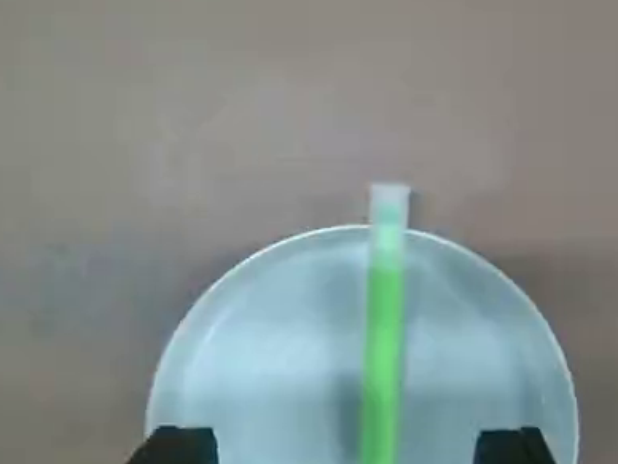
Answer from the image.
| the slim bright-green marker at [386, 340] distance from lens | 26.5 cm |
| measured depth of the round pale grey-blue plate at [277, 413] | 27.9 cm |
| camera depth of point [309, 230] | 28.2 cm |
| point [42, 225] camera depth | 29.2 cm |
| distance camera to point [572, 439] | 26.0 cm |
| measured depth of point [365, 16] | 27.8 cm |
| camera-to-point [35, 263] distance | 29.3 cm |
